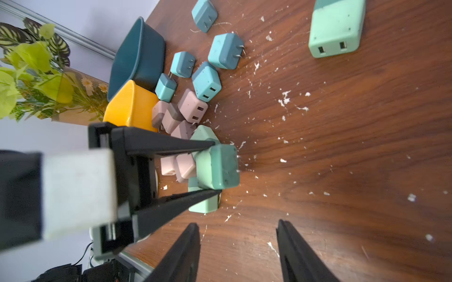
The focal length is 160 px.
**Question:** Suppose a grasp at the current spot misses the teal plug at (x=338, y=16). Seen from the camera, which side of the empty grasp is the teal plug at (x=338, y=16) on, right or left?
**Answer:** right

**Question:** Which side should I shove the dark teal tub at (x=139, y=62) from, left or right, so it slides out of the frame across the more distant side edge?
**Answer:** left

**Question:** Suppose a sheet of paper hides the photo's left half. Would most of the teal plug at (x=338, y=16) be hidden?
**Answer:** no

